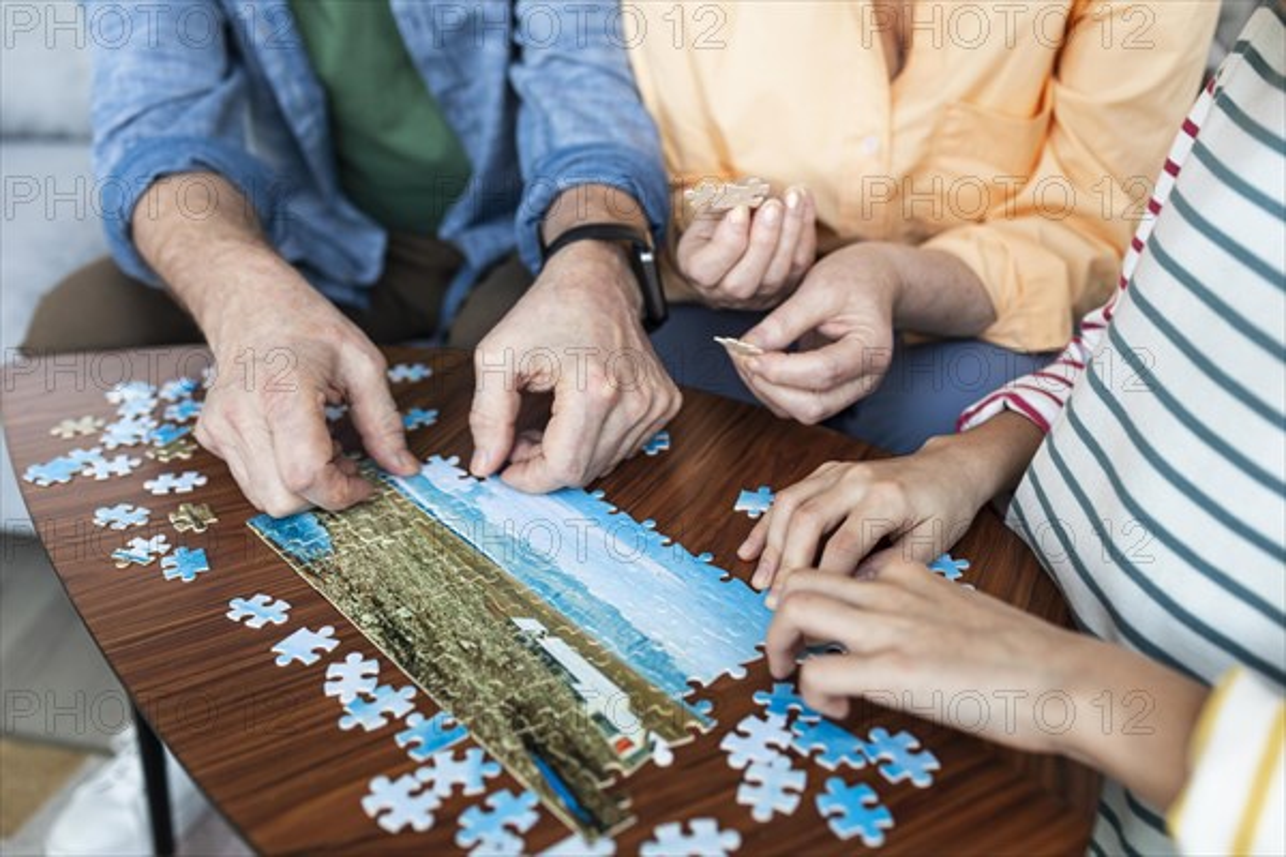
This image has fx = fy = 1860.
The shirt cuff at (174, 163) has a width of 11.9 cm.
The length of the puzzle piece at (459, 772) is about 3.7 cm.
Of the shirt cuff at (174, 163) and the puzzle piece at (459, 772), the one sitting further away is the shirt cuff.
Of the black wristwatch and the partially completed puzzle, the camera is farther from the black wristwatch.
